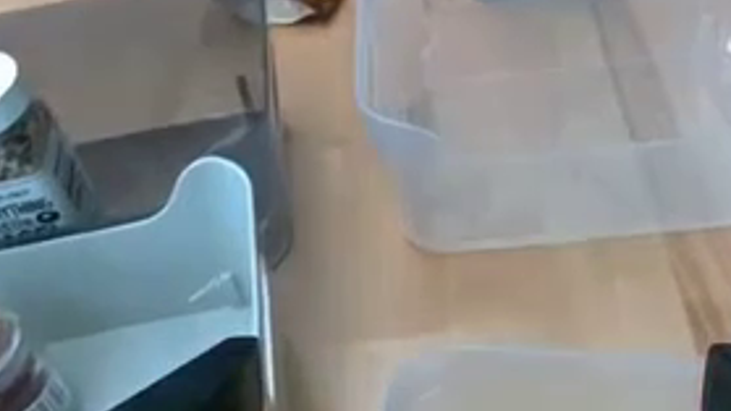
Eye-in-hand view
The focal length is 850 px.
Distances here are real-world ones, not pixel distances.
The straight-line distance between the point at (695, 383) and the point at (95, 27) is 12.8in.
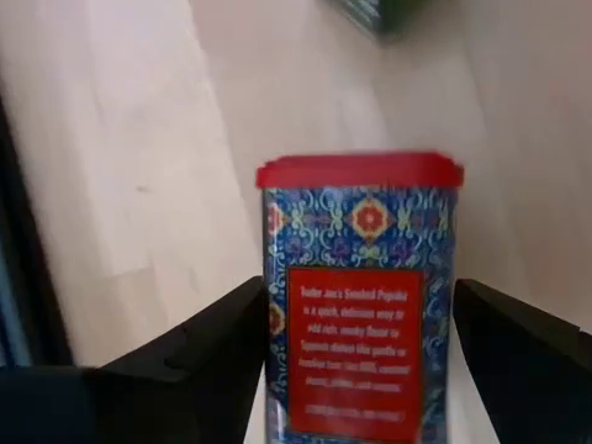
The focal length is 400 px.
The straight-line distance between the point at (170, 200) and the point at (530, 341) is 5.5in.
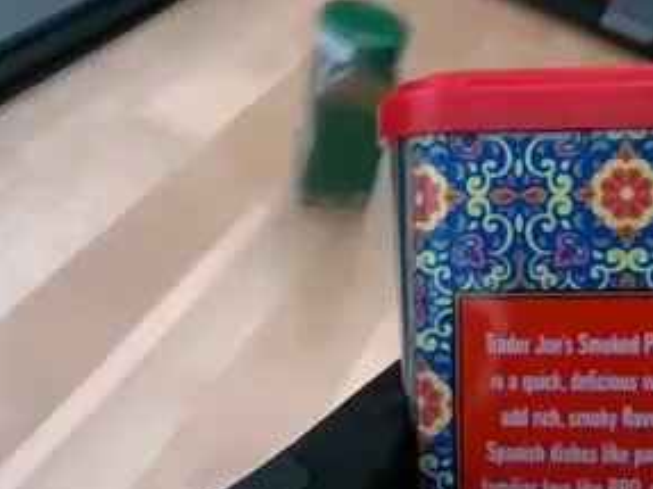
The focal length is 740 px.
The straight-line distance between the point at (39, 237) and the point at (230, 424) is 5.4in.
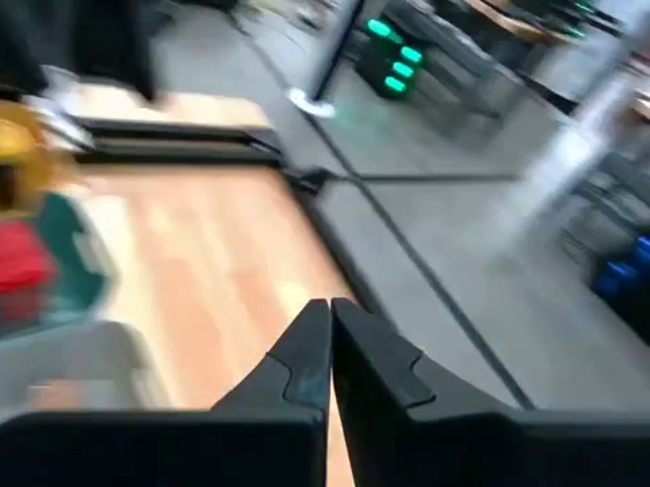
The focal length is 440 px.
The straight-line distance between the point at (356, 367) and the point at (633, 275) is 111.1in.
